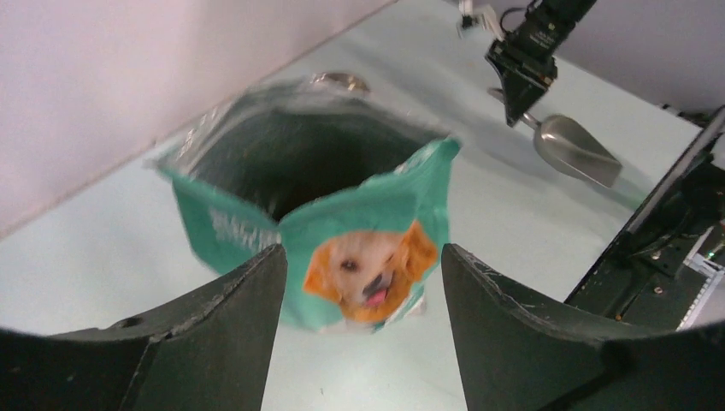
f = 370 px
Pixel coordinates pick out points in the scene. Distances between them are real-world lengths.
est. distance pixel column 585, row 21 to pixel column 293, row 64: 25.2 inches
pixel column 118, row 312 distance from pixel column 406, row 238: 19.6 inches
farther from viewpoint pixel column 664, row 100 vs pixel column 158, row 184: pixel column 664, row 100
depth at pixel column 118, row 312: 21.4 inches
pixel column 406, row 238 observed depth: 10.8 inches
pixel column 585, row 21 depth from viewpoint: 30.9 inches
pixel column 293, row 64 camera range: 32.1 inches
viewer distance to pixel column 343, row 342: 20.1 inches
